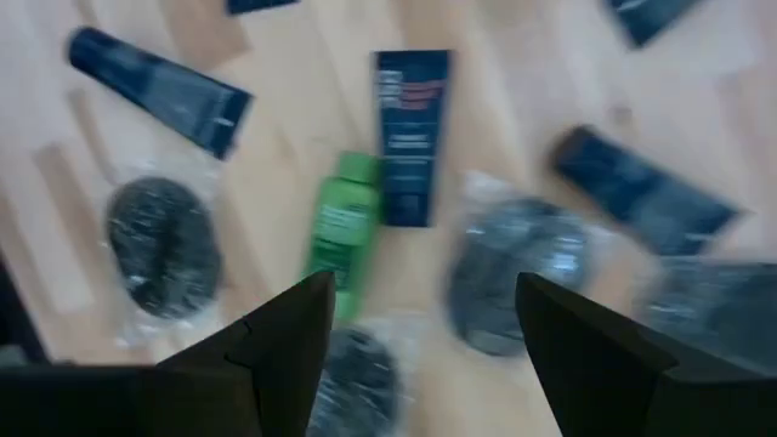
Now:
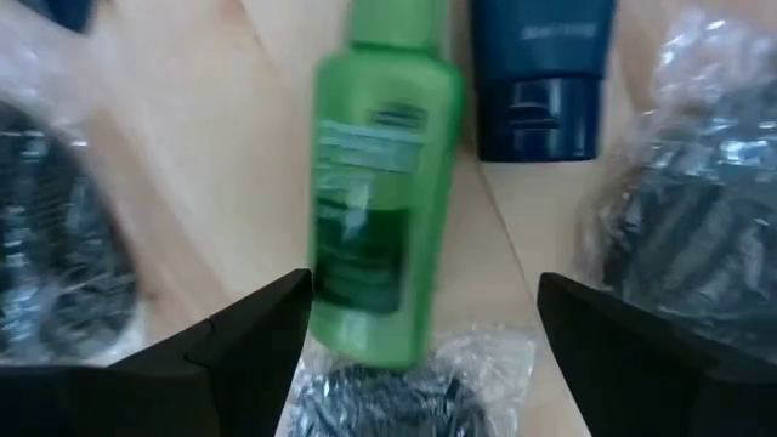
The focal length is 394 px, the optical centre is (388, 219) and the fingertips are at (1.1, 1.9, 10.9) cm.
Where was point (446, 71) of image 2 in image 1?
[375, 190]
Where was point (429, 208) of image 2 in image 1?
[366, 245]
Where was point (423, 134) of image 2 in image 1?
[364, 214]
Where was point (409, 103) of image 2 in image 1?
[360, 202]
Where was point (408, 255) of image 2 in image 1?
[355, 265]
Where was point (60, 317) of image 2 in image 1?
[186, 291]
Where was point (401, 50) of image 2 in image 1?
[357, 182]
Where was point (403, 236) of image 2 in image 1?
[352, 256]
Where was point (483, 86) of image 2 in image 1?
[388, 195]
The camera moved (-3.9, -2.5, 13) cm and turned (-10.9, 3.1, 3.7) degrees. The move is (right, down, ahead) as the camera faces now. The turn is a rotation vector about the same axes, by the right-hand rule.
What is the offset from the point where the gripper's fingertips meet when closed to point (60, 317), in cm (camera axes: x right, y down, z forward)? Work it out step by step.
Same point in image 1: (186, 291)
Lens distortion: small
With the camera's turn undone = (186, 291) rotated by (10.9, -3.1, -3.7) degrees = (165, 230)
Disparity in x = 165 - 60 = 105 px
Pixels from centre = 165 - 388 = -223 px
Depth = (focal length * move right - pixels from centre * move ahead) / disparity = (394 * (-3.9) - (-223) * 13) / 105 = (-1536.6 - (-2899)) / 105 = 1362.4 / 105 = 13.0 cm
Right of the camera: about -11.0 cm
Down from the camera: about 3.3 cm
Offset = (right, down, depth) - fingertips = (-11.0, 3.3, 13.0) - (1.1, 1.9, 10.9) = (-12.1, 1.4, 2.1) cm
Would closing now pinch that exact spot? no
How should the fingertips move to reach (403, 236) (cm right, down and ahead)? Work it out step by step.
Same point in image 1: (352, 256)
Lens distortion: small
With the camera's turn undone = (352, 256) rotated by (10.9, -3.1, -3.7) degrees = (330, 184)
Disparity in x = 330 - 403 = -73 px
Pixels from centre = 330 - 388 = -58 px
Depth = (focal length * move right - pixels from centre * move ahead) / disparity = (394 * (-3.9) - (-58) * 13) / (-73) = (-1536.6 - (-754)) / (-73) = -782.6 / (-73) = 10.7 cm
Right of the camera = (x - centre x) * depth / focal length = (403 - 388) * 10.7 / 394 = 0.4 cm
Down from the camera = (y - centre y) * depth / focal length = (236 - 219) * 10.7 / 394 = 0.5 cm
Offset = (right, down, depth) - fingertips = (0.4, 0.5, 10.7) - (1.1, 1.9, 10.9) = (-0.7, -1.4, -0.2) cm
Would closing now pinch that exact spot? maybe
